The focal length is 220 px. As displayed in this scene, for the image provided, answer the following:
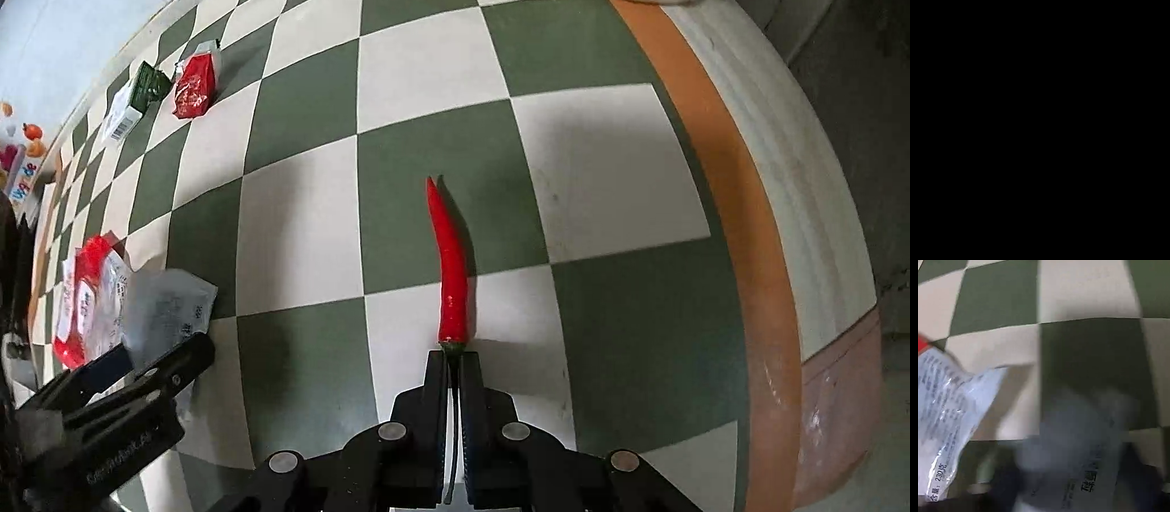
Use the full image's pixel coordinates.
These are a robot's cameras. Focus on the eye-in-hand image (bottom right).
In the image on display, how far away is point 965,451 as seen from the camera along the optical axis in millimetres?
144

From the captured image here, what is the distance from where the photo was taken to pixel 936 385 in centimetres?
16.1

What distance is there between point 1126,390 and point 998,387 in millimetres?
89

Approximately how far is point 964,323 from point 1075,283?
10.4 cm

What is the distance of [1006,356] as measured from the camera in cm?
16.2

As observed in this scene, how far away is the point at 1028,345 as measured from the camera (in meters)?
0.162

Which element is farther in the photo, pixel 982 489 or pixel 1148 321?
pixel 1148 321

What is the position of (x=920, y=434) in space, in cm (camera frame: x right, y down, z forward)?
(-10.0, 3.7, 14.9)

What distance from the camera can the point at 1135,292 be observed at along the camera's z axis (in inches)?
6.47

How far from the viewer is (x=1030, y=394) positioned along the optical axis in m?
0.149

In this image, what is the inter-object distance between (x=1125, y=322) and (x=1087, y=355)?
4.2cm

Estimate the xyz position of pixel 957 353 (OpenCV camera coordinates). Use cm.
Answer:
(-7.3, -2.7, 17.0)

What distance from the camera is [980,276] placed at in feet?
0.646

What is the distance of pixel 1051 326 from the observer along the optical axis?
0.540ft

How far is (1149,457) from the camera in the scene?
12.4 cm

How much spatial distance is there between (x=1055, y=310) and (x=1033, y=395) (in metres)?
0.072

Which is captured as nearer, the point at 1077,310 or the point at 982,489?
the point at 982,489

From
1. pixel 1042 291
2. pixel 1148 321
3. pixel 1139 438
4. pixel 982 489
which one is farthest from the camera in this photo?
pixel 1042 291

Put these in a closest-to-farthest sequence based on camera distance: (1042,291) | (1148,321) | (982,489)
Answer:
1. (982,489)
2. (1148,321)
3. (1042,291)

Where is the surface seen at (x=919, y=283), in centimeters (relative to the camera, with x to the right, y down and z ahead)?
(-16.0, -12.6, 21.5)

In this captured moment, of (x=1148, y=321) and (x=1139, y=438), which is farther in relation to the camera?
(x=1148, y=321)

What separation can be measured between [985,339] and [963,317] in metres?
0.038

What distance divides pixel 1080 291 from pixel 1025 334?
62mm
